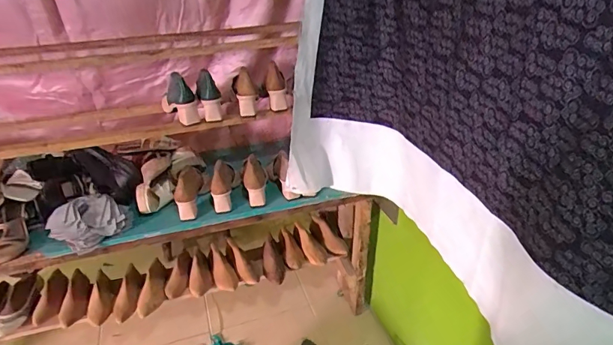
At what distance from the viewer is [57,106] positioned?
1.381 meters

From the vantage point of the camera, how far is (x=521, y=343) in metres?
0.758

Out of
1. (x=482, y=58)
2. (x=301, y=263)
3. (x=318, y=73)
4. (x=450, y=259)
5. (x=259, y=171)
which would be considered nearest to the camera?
(x=482, y=58)

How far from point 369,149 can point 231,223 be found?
47.4 cm

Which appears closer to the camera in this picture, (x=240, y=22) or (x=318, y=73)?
(x=318, y=73)

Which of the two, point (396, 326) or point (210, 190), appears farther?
point (396, 326)

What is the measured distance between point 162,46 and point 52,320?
3.211ft

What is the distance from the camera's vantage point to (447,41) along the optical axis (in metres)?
0.958

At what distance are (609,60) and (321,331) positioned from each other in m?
1.364

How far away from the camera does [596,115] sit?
57.0 cm

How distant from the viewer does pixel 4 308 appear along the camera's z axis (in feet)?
4.809

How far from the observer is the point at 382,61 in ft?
3.986

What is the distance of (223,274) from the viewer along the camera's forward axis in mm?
1523

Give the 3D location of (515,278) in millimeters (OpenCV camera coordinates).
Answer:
(389, 197, 775)

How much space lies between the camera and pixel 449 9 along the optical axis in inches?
36.48

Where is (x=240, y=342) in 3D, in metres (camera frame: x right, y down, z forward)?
(-0.255, 0.652, 1.601)

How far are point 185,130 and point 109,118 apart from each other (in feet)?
0.990

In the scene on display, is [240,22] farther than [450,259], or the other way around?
[240,22]

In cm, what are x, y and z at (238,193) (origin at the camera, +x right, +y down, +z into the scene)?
(-20.9, 6.6, 128.3)

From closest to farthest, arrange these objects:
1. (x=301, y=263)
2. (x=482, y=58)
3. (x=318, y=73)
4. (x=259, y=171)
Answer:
(x=482, y=58), (x=318, y=73), (x=259, y=171), (x=301, y=263)

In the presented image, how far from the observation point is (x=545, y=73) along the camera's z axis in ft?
2.190

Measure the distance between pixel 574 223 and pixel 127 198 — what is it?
111.2 centimetres

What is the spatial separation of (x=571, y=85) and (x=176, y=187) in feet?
3.342
